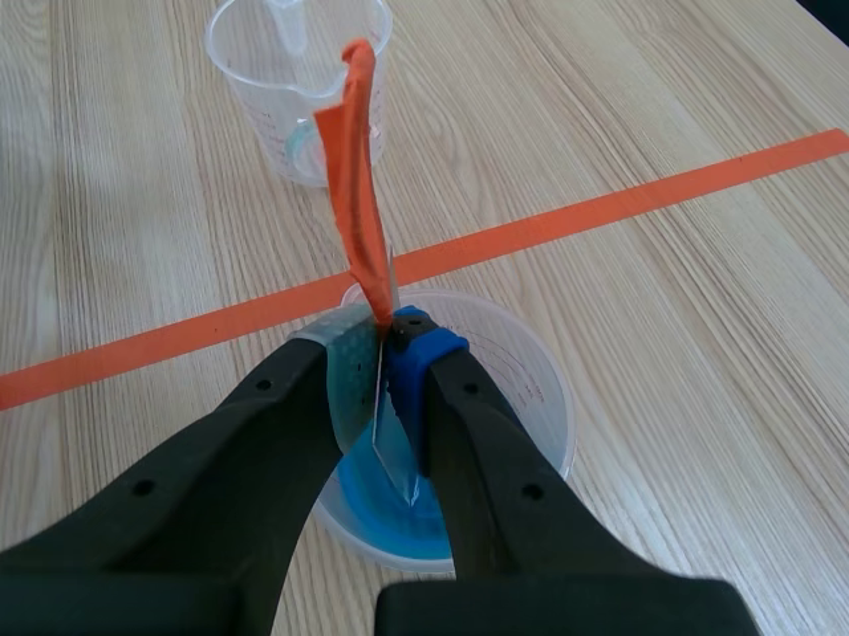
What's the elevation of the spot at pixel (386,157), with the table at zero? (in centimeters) Relative to the table, the height of the spot at pixel (386,157) is 0.0 cm.
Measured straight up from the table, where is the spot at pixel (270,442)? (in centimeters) Relative to the table, the height of the spot at pixel (270,442) is 17.0 cm.
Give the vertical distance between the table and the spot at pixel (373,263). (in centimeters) Relative to the table, the height of the spot at pixel (373,263) is 15.9 cm.
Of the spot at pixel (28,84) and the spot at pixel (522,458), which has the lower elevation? Of the spot at pixel (28,84) and the spot at pixel (522,458), the spot at pixel (28,84) is lower.
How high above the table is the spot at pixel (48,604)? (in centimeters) Measured up from the table, the spot at pixel (48,604) is at 20.2 cm.
